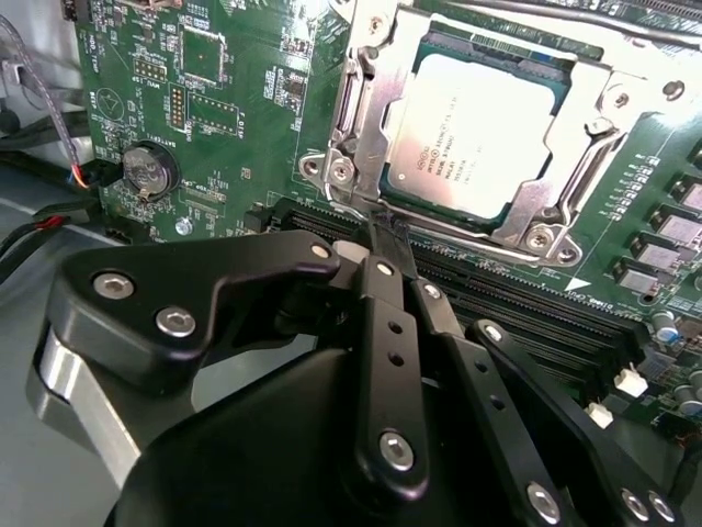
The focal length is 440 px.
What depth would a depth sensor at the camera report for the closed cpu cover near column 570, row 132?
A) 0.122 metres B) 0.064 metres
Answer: A)
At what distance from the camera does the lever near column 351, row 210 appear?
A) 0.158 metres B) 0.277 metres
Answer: A)
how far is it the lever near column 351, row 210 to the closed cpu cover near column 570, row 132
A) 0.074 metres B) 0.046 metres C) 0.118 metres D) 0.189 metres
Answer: A)
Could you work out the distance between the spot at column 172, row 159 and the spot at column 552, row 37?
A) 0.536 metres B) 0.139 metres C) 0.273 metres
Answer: B)
